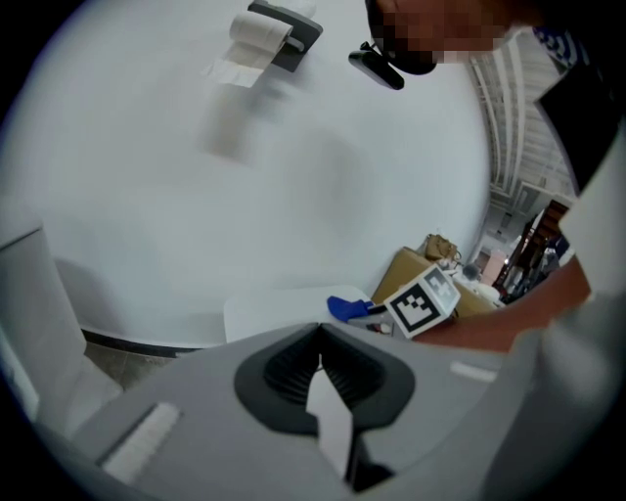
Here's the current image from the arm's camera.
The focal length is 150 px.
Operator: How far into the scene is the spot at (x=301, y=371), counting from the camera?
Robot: around 7.9 centimeters
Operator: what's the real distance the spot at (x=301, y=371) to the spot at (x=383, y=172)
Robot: around 59.6 centimeters
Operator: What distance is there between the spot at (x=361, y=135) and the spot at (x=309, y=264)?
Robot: around 45.6 centimeters
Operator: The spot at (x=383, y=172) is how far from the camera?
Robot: around 47.7 centimeters
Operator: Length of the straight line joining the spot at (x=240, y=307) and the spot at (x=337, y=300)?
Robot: around 22.3 centimeters
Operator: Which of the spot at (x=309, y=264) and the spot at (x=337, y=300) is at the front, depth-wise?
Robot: the spot at (x=337, y=300)
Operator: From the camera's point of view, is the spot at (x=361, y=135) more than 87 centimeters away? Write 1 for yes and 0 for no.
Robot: 0
